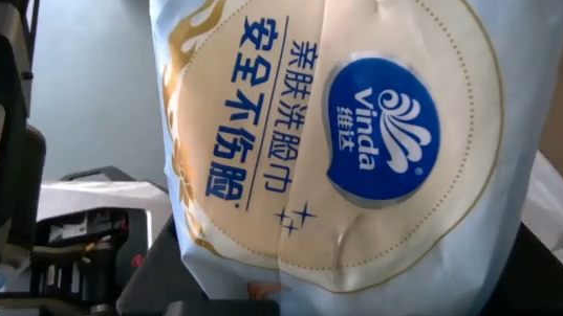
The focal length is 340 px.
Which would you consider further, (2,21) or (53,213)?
(53,213)

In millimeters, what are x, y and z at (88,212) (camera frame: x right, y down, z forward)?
(-511, 146, 933)

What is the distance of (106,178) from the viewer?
990mm

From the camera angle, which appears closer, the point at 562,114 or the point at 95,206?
the point at 562,114

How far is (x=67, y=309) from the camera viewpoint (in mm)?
816

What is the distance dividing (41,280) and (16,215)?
19.36 inches

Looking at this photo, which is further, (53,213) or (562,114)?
(53,213)

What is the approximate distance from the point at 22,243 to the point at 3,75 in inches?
7.44

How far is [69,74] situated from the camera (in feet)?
4.481

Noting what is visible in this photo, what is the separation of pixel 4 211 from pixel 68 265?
0.613 meters

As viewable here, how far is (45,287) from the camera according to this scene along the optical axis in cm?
78.1

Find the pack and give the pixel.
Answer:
(350, 122)

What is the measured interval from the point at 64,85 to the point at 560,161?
1.533 metres

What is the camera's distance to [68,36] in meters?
1.495

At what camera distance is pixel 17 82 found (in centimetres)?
37.7

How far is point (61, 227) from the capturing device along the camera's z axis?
93.1 centimetres

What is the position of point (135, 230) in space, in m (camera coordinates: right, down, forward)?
(-0.374, 0.188, 0.902)

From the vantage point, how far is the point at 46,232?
0.923 meters
